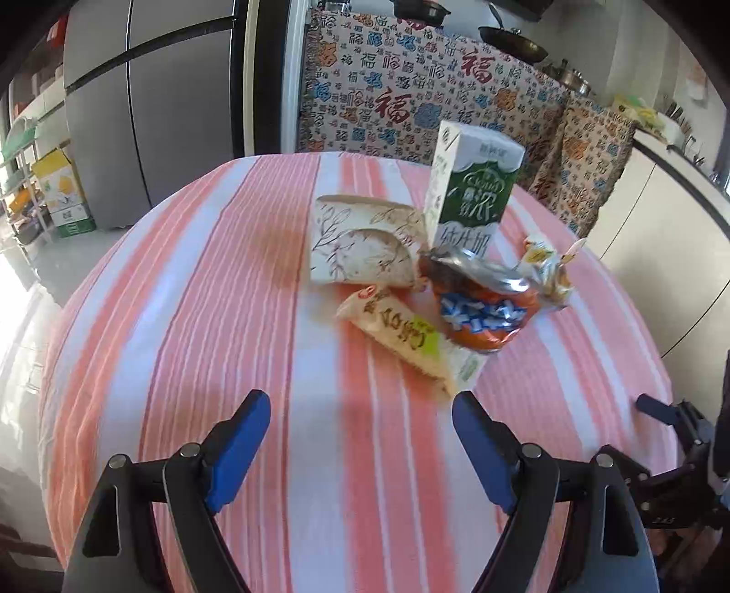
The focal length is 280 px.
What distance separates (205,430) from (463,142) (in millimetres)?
208

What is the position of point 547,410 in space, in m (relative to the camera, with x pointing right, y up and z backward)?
(0.132, -0.067, -0.157)

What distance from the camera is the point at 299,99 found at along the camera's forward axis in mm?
659

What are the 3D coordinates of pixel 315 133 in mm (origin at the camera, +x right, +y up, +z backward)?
(-146, 590, -763)

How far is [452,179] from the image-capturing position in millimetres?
146

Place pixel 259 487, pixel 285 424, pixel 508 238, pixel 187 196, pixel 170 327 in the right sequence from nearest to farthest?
pixel 259 487 < pixel 285 424 < pixel 170 327 < pixel 187 196 < pixel 508 238

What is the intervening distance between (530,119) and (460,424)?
1.102 m

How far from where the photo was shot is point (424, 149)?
822 millimetres

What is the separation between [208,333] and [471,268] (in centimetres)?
16.1

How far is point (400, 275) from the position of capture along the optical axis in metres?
0.185

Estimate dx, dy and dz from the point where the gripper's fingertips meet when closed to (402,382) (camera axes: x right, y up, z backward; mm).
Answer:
(25, -4, -28)

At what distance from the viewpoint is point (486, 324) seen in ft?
0.521

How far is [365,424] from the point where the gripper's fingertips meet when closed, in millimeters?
25

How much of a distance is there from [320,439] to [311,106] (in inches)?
35.87

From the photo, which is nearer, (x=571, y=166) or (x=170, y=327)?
(x=170, y=327)

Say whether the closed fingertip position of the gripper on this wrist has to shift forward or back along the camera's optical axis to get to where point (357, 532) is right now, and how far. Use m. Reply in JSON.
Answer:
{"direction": "back", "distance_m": 0.027}

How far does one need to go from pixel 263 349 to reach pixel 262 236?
109 mm

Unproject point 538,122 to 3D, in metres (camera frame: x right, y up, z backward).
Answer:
(0.650, 0.704, -0.684)

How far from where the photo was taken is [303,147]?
79.6 cm

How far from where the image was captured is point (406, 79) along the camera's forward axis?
2.023 ft

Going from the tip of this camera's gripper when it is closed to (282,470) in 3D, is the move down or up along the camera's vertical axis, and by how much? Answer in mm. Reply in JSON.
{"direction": "down", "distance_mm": 40}

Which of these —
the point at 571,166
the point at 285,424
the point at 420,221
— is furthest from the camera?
the point at 571,166

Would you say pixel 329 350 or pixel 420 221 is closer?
pixel 329 350

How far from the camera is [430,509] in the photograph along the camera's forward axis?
11.4 centimetres

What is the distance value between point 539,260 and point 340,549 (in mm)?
235

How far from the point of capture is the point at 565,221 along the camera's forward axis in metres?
0.792

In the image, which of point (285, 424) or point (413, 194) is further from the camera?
point (413, 194)
